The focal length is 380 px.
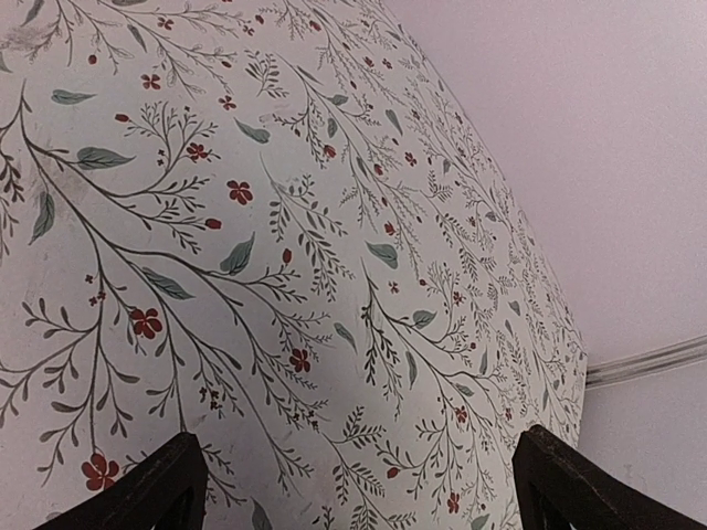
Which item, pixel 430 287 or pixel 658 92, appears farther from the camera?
pixel 658 92

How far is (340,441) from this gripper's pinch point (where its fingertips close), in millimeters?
124

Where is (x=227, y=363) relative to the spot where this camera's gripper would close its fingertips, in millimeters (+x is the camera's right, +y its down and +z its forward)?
(-66, -1, 83)

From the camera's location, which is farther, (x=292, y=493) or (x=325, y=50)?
(x=325, y=50)

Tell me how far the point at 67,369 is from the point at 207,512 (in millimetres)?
91

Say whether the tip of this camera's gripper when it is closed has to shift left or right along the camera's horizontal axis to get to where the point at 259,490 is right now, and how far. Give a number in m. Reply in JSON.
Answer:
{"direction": "left", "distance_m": 0.050}

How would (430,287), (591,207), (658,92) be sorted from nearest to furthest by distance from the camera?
(430,287) → (658,92) → (591,207)

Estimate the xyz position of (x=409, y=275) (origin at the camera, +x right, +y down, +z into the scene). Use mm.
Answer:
(43, 11, 298)

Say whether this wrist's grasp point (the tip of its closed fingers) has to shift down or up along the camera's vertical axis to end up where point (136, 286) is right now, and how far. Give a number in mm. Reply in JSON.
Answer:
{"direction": "up", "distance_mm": 41}

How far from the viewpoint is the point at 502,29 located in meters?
0.431

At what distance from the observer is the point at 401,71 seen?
42.3 cm

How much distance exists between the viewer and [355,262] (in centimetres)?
26.1

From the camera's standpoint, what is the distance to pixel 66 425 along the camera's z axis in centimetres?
11.4

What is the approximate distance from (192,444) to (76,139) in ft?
0.533

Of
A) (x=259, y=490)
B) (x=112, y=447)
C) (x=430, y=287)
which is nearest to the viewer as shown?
(x=112, y=447)

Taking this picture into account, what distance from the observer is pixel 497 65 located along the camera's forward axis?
464mm

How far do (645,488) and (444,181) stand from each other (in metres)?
0.535

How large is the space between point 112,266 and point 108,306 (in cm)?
1.9

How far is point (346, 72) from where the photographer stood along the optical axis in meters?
0.336

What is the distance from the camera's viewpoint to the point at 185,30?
21.8cm

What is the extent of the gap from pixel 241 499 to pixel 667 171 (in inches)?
24.23

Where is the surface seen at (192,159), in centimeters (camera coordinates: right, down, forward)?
(-9.4, -5.9, 19.8)

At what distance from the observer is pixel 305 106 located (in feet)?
0.914

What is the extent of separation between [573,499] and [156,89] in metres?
0.266

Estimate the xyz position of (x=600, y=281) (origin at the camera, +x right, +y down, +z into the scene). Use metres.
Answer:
(0.412, 0.032, 0.542)

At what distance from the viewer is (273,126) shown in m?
0.249

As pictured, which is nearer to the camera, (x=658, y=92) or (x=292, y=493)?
(x=292, y=493)
